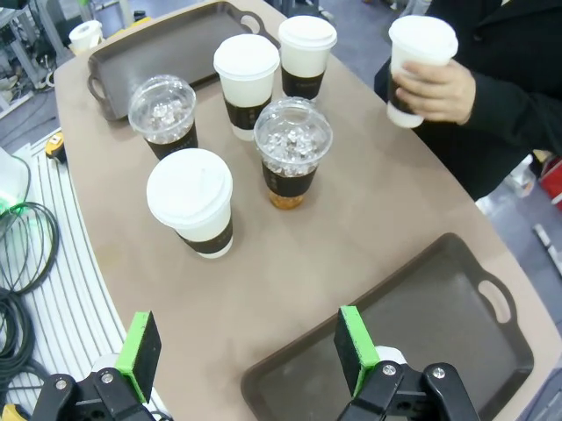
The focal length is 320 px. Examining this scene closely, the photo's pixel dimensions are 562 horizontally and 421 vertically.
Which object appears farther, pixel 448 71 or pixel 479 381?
pixel 479 381

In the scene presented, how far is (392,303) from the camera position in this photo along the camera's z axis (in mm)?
424

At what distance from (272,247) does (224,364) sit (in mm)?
177

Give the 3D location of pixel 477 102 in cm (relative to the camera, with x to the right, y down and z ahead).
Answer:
(27.7, -16.5, 37.0)

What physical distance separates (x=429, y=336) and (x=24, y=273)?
32.08 inches

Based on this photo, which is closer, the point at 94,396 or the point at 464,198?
the point at 94,396

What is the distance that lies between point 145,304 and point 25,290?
0.395m

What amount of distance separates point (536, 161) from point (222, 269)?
2291 mm

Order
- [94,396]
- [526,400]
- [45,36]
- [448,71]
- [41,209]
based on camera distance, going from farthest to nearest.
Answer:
[45,36] → [41,209] → [526,400] → [448,71] → [94,396]

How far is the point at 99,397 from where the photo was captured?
72 mm

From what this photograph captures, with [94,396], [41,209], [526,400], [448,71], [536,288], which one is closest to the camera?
[94,396]

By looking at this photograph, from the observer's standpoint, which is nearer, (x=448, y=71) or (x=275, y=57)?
(x=448, y=71)

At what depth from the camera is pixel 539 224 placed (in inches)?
61.80

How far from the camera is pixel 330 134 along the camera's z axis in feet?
1.154

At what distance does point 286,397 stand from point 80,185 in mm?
481

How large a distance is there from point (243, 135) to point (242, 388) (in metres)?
0.390

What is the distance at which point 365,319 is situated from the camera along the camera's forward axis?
0.414 meters

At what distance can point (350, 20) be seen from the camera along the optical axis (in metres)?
2.170

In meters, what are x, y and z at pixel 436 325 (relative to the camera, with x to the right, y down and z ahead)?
(0.228, 0.157, 0.411)

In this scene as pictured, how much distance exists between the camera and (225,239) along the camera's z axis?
1.297 feet

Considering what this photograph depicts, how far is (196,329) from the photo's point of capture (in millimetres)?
404

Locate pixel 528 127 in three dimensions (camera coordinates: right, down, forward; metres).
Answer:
(0.383, -0.141, 0.374)

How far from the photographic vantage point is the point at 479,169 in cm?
56.5
